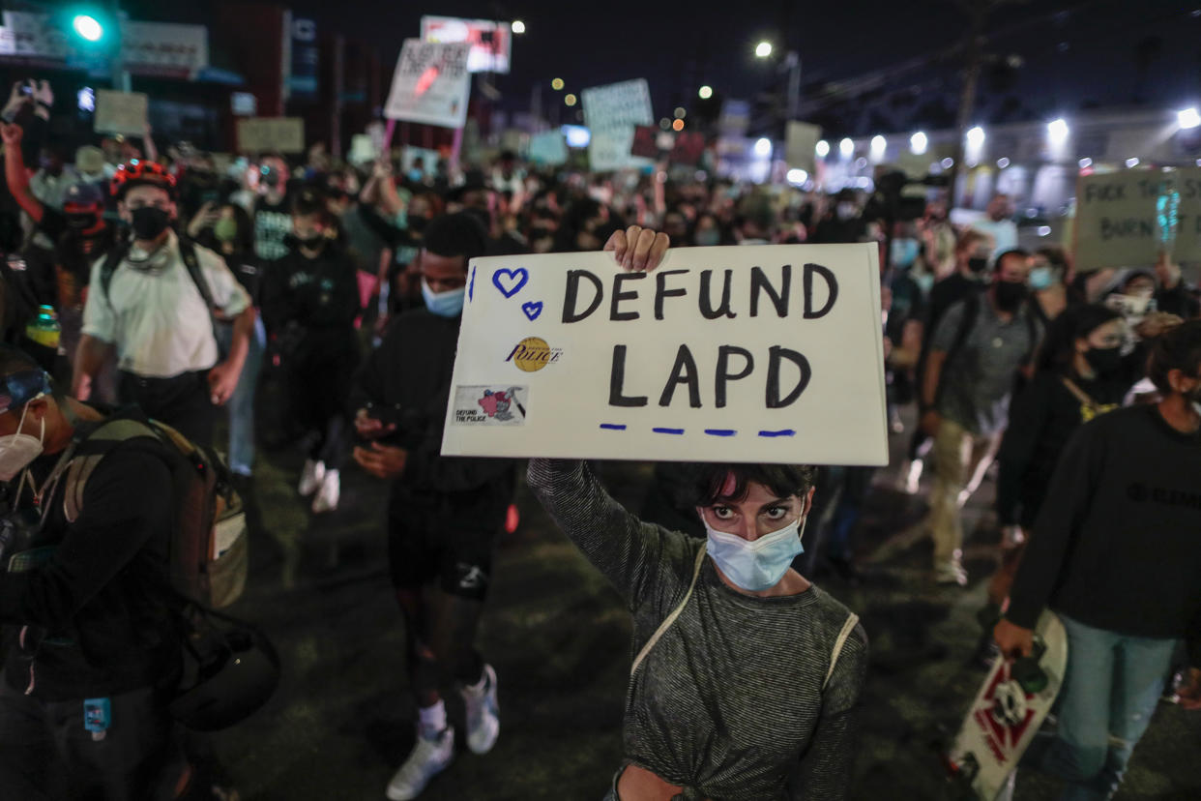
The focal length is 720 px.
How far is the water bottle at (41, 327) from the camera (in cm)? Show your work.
Edges: (44, 304), (44, 347)
Physical size ≈ 17.2 cm
Size in pixels = 347 − 304 = 43 px
Depth = focal length × physical size / size in pixels = 720 × 17.2 / 43 = 288.0 cm
